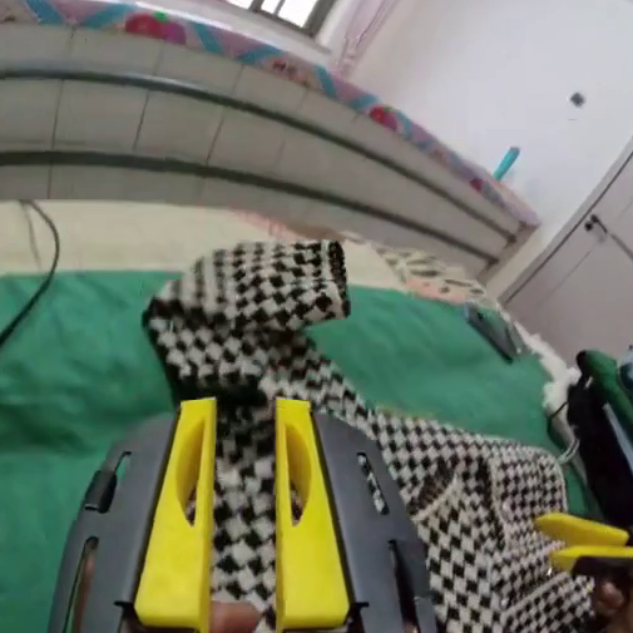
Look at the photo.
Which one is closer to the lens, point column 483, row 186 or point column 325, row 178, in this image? point column 325, row 178
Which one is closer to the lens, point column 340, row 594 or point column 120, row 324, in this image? point column 340, row 594
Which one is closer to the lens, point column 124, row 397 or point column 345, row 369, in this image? point column 124, row 397
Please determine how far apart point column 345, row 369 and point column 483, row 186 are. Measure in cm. 181.1 cm
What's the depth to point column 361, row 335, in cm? 52.1 cm
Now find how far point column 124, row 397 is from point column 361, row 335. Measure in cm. 34.4 cm
